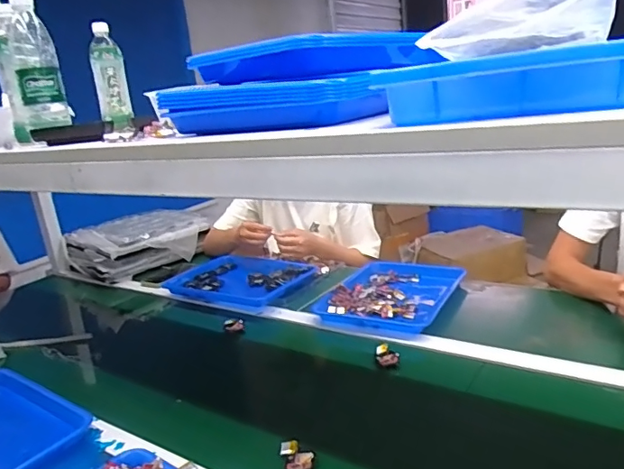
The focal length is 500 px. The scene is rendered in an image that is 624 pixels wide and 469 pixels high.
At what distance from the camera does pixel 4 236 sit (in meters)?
1.672

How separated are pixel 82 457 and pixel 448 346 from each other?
1.900 ft

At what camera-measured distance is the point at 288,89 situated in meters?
0.477

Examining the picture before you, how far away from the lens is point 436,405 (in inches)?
28.77

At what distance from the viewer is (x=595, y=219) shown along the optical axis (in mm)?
1008

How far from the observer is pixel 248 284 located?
1198mm

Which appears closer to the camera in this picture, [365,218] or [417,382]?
[417,382]

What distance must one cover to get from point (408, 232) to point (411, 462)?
217.5cm

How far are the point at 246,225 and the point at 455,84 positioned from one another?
3.191 feet

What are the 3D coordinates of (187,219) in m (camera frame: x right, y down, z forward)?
(-0.364, -0.043, 1.465)

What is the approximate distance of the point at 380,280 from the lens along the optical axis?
1123 millimetres

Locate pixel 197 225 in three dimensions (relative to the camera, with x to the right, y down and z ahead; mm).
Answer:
(-333, -28, 1465)

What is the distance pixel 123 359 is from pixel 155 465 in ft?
3.277

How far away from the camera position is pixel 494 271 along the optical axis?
95.57 inches

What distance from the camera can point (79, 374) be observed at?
53.21 inches

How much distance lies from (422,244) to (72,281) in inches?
68.06

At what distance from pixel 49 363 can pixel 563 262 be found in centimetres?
114.7

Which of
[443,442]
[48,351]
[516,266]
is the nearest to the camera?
[443,442]

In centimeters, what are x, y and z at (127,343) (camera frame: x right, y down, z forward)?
(-53.5, 31.5, 145.8)

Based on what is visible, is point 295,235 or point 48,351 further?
point 295,235

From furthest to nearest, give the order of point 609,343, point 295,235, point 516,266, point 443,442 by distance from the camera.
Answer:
point 516,266 → point 295,235 → point 609,343 → point 443,442

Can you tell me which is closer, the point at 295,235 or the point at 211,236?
the point at 295,235

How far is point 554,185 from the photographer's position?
31.2 centimetres
